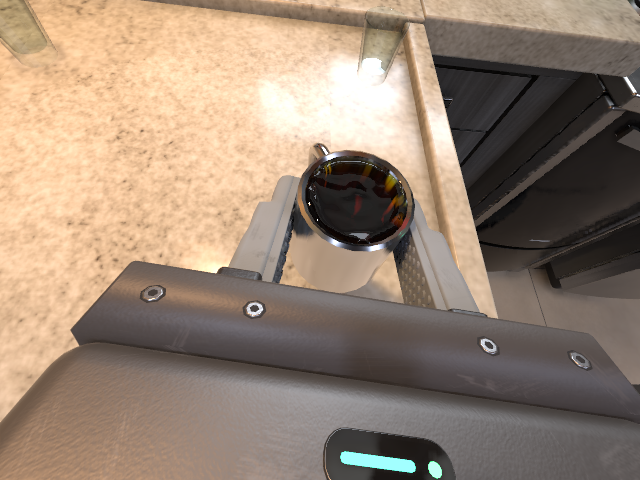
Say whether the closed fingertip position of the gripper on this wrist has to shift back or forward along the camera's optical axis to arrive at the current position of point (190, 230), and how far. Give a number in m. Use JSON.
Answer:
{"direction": "forward", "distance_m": 0.086}

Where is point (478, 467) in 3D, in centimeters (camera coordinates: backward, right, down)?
(-4.3, 2.3, 3.4)

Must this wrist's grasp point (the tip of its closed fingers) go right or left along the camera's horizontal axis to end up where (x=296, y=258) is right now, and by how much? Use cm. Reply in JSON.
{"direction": "left", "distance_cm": 2.5}

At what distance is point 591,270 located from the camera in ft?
3.619

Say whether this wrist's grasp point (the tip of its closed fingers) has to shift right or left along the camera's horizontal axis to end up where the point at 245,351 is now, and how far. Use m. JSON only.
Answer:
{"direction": "left", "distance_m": 0.027}

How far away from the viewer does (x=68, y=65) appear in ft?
0.974

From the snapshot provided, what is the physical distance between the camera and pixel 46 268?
212 mm

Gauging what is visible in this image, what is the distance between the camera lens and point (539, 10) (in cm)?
41.6

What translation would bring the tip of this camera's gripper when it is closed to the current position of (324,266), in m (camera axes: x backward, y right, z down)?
(0.025, -0.012, 0.031)

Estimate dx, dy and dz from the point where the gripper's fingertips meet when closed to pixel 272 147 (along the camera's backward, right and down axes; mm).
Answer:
(-131, -60, -71)

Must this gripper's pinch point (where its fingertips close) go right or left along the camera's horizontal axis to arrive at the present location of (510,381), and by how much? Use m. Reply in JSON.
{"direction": "right", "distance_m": 0.023}

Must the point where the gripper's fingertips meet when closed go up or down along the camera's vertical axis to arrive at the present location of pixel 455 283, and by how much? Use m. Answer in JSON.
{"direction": "down", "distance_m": 0.034}

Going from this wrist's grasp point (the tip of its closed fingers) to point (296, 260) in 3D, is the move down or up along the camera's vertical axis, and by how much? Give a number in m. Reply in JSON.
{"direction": "down", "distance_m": 0.030}

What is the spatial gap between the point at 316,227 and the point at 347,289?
53 millimetres

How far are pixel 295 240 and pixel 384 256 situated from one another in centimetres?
4.1

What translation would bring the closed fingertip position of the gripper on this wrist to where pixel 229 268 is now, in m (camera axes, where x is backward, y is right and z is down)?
(0.070, -0.039, 0.027)

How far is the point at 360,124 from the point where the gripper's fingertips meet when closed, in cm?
19.0

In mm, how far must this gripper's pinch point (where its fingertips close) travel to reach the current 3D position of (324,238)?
49

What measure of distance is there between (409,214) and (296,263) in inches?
2.50

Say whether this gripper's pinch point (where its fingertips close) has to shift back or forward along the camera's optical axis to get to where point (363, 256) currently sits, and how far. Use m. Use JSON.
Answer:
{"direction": "back", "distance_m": 0.040}
